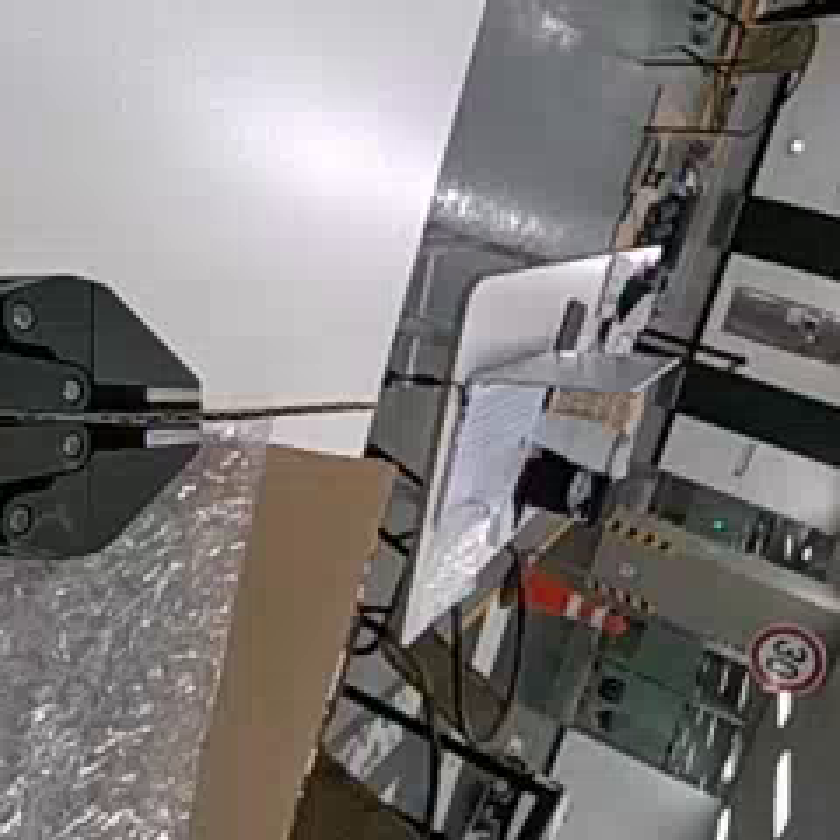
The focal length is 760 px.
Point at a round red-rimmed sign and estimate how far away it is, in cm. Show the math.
Location: (789, 656)
Endpoints: (754, 659), (827, 659)
Span in pixels = 827 − 754 = 73 px
True span ≈ 42.8 cm
Distance from the camera = focal length × true span ÷ span in pixels = 760 × 42.8 ÷ 73 = 445.6 cm
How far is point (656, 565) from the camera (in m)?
7.973
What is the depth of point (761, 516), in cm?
991.3
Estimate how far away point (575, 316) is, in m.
1.469
